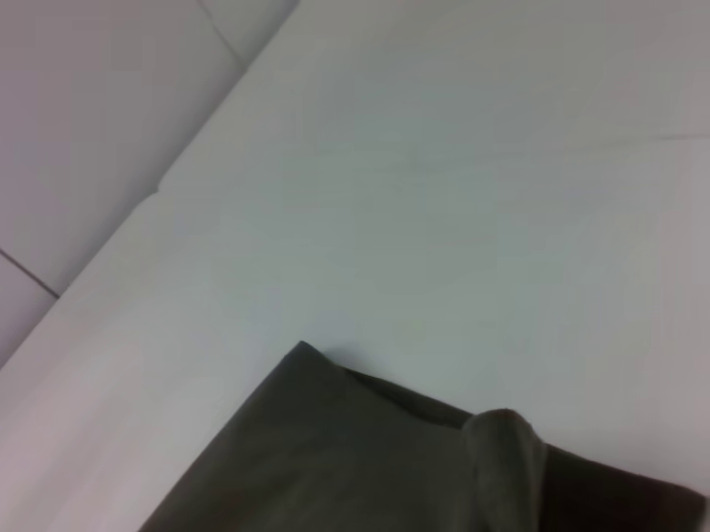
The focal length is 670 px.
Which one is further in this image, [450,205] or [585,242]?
[450,205]

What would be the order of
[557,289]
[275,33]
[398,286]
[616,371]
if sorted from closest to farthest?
[616,371]
[557,289]
[398,286]
[275,33]

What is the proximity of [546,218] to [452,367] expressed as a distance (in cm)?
10.5

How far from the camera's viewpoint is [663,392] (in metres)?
0.280

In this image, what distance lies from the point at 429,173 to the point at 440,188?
0.026m

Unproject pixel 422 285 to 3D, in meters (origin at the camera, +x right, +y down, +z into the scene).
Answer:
(0.037, 0.010, 0.411)

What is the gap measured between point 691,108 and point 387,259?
200mm

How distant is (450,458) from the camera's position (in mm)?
315

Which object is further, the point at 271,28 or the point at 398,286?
the point at 271,28

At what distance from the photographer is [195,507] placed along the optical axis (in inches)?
15.40

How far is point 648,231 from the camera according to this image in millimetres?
340

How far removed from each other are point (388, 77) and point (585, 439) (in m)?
0.441

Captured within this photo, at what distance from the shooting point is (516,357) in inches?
13.17

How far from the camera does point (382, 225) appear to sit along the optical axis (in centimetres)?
47.9

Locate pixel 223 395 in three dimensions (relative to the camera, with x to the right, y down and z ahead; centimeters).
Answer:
(-9.3, 8.6, 45.5)

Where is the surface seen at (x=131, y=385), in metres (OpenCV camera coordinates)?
(-0.182, 0.093, 0.536)

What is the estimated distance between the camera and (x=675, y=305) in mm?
304

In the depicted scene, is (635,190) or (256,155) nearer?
(635,190)

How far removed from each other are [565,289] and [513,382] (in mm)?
58

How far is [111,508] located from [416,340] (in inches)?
9.28

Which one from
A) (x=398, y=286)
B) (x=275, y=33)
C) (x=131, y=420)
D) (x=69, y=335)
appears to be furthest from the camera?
(x=275, y=33)

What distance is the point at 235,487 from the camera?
0.385 meters

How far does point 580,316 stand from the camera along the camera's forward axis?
12.94 inches
